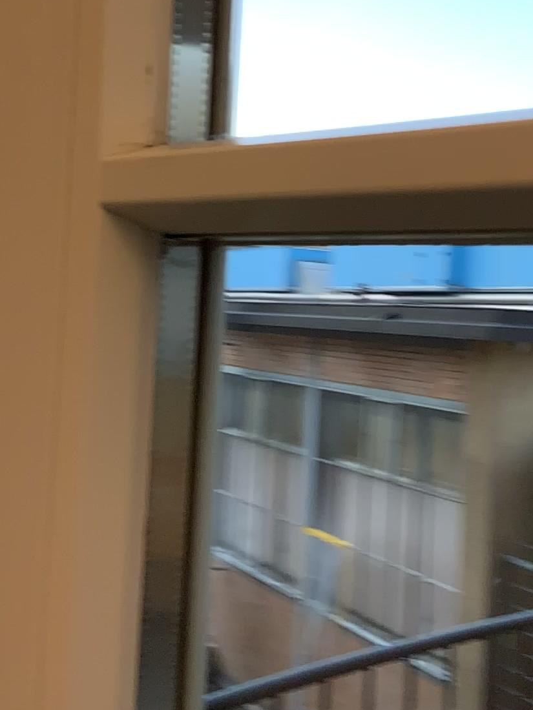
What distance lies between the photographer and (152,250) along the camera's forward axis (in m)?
0.37

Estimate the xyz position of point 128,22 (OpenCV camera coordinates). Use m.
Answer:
(-0.05, -0.12, 0.35)

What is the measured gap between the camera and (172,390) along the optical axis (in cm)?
38

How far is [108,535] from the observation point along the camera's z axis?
0.36m

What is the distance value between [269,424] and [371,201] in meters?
0.54

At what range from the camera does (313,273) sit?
0.86 meters

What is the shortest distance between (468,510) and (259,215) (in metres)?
0.88

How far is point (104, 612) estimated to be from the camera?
0.36 meters

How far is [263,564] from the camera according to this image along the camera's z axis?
82 cm

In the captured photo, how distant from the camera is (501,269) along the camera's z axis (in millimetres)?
1221

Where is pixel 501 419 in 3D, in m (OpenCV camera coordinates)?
(0.27, 0.07, 1.18)

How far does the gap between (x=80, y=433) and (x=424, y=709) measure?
33.0 inches

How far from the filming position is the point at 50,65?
0.37 m

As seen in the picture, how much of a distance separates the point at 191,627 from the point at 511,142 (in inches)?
9.0

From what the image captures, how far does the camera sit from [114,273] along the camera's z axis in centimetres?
36

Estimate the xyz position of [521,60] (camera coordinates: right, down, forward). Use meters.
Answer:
(0.29, -0.34, 1.16)
